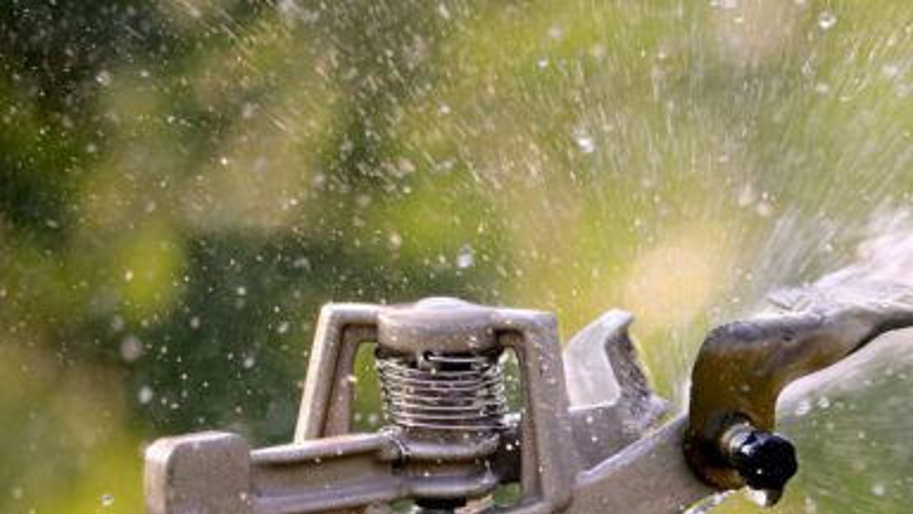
the metal spring near 443,391 camera range = 58.1 cm.
point-to-point distance the metal spring near 443,391–the sprinkler arm near 688,441 = 3.7 cm.
sensor-to-sprinkler arm near 688,441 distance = 59.1 cm.
distance from the spot at 338,455 to the spot at 664,486 = 5.2 cm.
the spot at 319,462 to the spot at 443,491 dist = 2.5 cm.
the spot at 319,462 distance to camera = 56.3 cm.
camera-to-spot at 338,455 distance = 56.7 cm.
